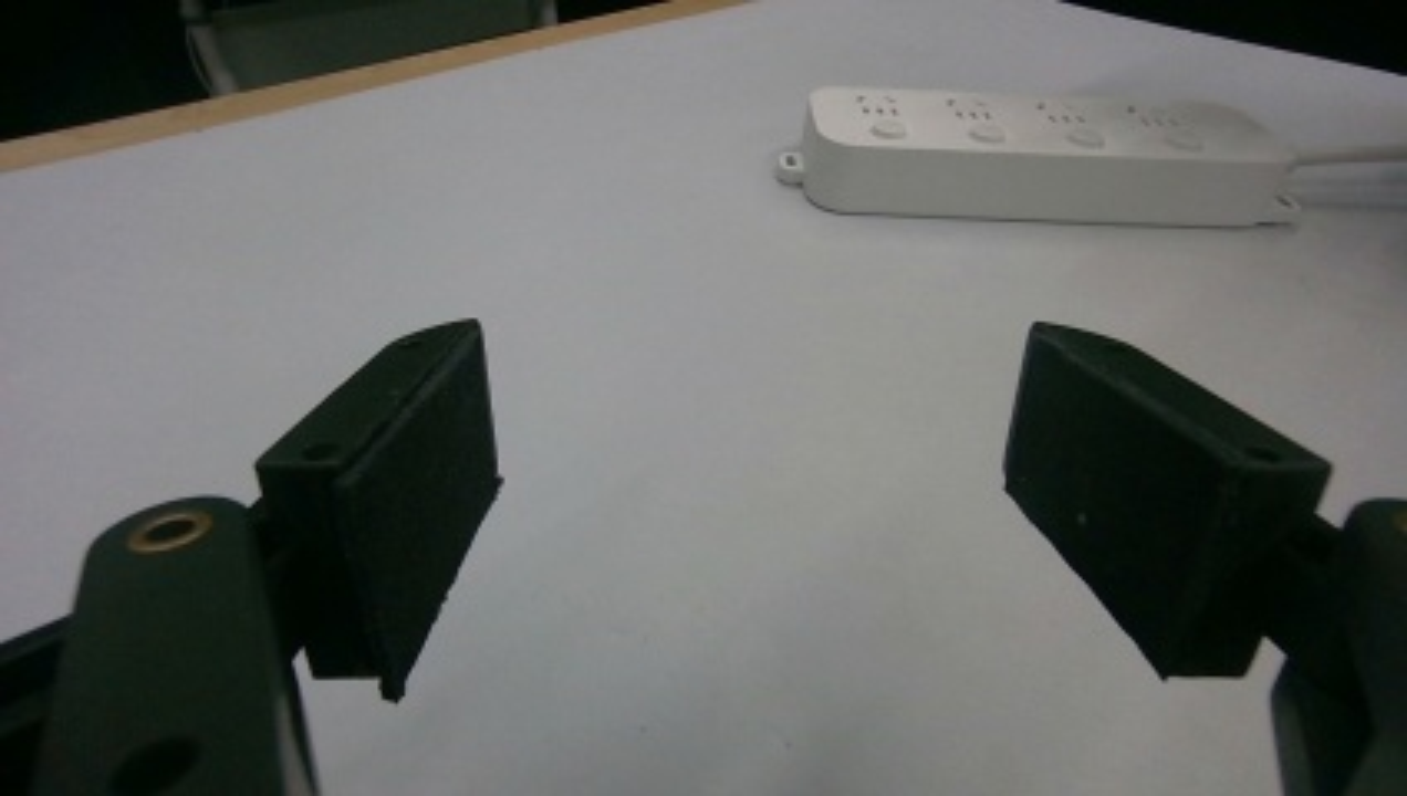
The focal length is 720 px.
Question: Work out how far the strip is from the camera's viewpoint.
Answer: 30.2 centimetres

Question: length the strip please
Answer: 20.6 centimetres

